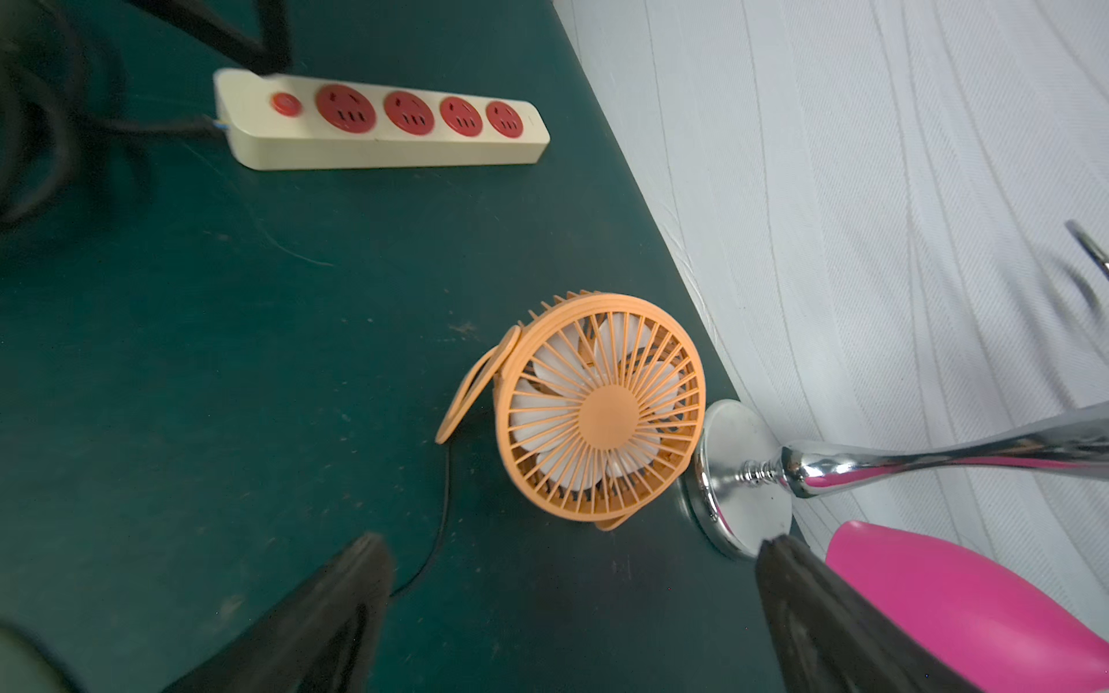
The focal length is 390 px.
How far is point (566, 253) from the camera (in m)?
0.411
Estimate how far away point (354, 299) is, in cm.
26.5
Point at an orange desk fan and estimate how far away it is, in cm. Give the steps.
Pixel: (595, 373)
Edge pixels: (527, 497), (650, 303)
Size in pixels = √((650 − 527)² + (497 − 303)²) = 230 px
Physical size ≈ 12.8 cm
Depth = focal length × physical size ÷ size in pixels = 390 × 12.8 ÷ 230 = 21.7 cm
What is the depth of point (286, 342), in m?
0.232
